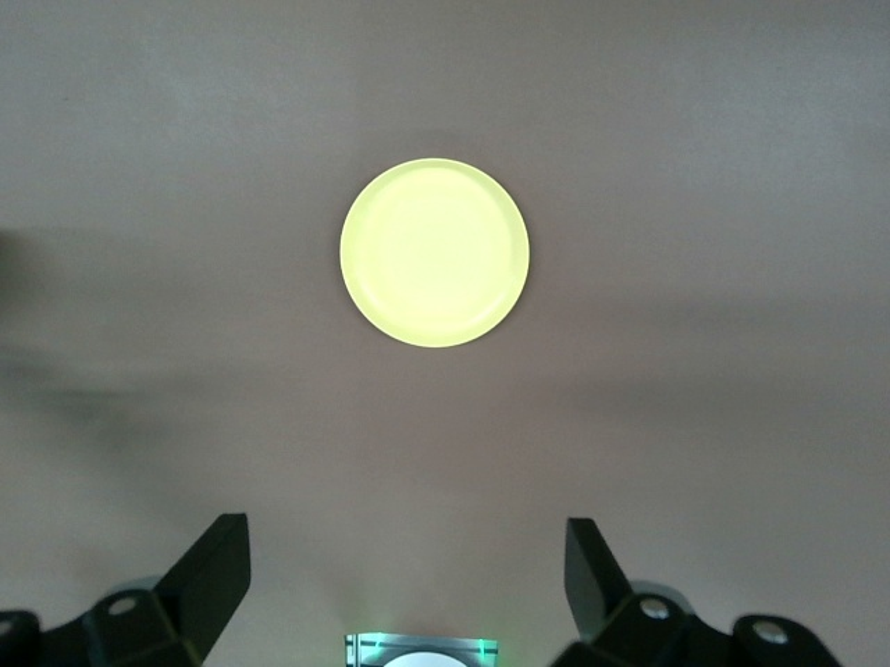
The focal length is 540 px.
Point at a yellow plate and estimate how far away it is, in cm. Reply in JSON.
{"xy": [434, 242], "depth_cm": 53.2}
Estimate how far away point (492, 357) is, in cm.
56.6
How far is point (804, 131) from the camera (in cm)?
49.7
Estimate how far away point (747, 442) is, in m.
0.58
